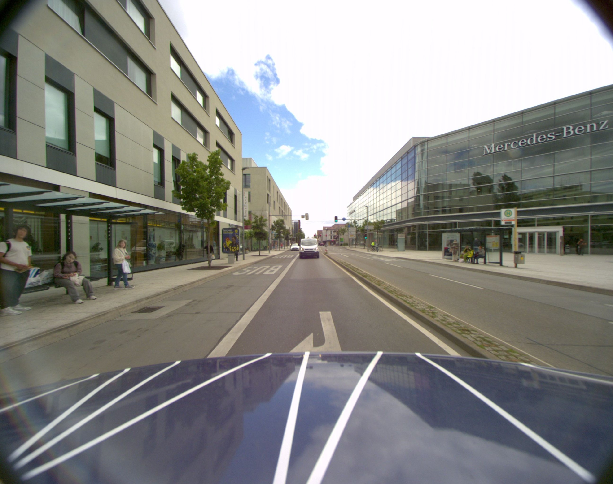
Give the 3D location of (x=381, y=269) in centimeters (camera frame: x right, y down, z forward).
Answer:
(390, 130, 1138)

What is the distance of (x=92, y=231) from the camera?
29.3 ft

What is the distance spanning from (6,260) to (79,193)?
490 cm

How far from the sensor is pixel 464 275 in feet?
30.5

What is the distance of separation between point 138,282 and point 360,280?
29.0 feet

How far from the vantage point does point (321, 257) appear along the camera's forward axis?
1986 cm

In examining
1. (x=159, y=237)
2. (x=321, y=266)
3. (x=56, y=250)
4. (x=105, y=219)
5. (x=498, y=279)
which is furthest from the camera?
(x=159, y=237)

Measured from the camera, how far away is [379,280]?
300 inches

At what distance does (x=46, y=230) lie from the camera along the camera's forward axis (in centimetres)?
723

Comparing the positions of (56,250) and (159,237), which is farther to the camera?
(159,237)

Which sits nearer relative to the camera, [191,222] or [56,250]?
[56,250]

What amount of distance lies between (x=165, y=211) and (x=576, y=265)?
930 inches

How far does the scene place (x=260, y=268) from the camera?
47.4ft

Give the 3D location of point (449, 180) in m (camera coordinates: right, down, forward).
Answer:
(41.08, -18.49, 62.36)

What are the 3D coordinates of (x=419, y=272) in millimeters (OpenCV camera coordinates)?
(5370, 1348, 10331)

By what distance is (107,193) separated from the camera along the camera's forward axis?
29.5ft

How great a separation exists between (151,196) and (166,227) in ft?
8.27

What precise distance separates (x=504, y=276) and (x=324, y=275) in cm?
783

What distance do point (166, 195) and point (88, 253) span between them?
5.49m

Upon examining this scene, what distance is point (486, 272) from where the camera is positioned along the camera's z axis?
10.3m

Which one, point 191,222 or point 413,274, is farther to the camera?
point 191,222

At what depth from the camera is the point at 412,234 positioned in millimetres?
74892

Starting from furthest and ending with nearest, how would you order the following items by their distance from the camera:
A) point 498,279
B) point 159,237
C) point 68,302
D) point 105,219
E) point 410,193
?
point 410,193, point 159,237, point 498,279, point 105,219, point 68,302
